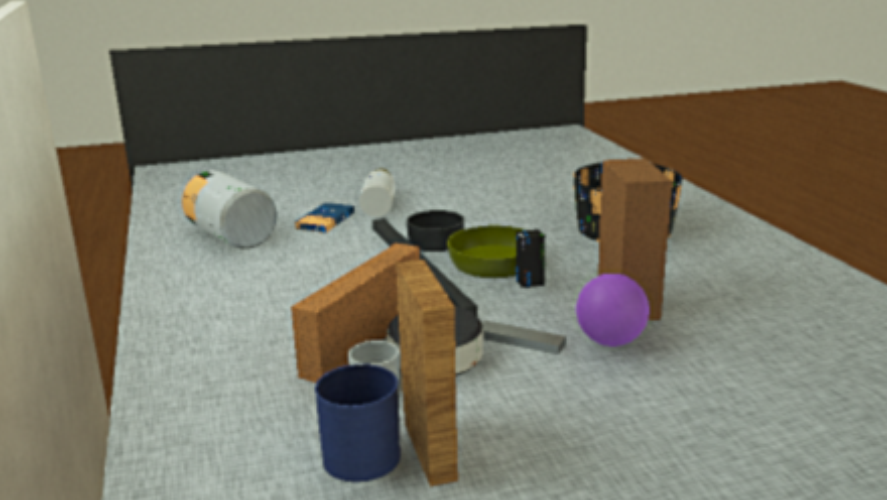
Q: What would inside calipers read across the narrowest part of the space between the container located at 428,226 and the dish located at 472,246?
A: 0.3 in
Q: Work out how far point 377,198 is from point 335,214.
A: 2.3 in
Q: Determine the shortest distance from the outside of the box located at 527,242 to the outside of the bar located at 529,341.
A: 3.9 in
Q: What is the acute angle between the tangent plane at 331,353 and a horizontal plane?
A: 90°
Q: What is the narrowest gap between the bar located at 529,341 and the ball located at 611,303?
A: 0.6 in
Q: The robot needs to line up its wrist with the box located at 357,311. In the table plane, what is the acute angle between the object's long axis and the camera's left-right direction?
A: 60°
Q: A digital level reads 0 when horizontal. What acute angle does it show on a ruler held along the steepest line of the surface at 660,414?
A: 0°
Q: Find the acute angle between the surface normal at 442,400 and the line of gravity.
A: 90°
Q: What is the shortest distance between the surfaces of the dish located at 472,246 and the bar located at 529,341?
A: 4.5 in
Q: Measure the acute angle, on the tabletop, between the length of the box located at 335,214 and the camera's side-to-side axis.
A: 69°
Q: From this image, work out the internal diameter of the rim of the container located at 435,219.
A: 2.6 in
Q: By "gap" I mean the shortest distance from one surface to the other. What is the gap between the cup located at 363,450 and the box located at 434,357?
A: 0.4 in
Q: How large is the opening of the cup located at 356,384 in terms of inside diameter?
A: 2.2 in
